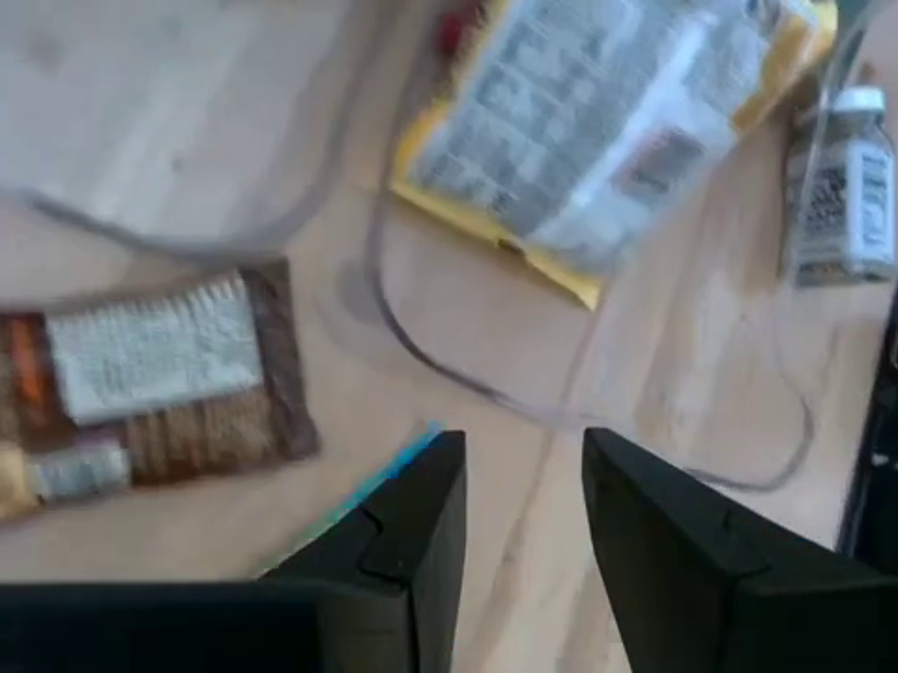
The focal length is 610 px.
### The gripper tips — how far from the thin food packet at <98, 395>? Reply in plain English.
Something like 13 centimeters.

